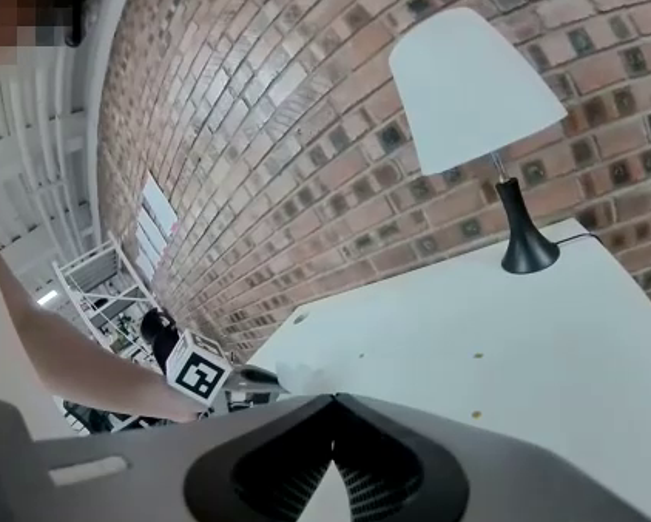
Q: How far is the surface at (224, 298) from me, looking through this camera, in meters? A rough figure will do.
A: 1.14 meters
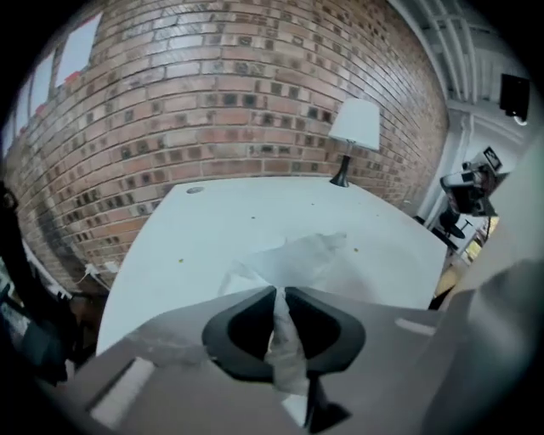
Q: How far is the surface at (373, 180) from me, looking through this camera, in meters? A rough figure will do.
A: 0.80 meters
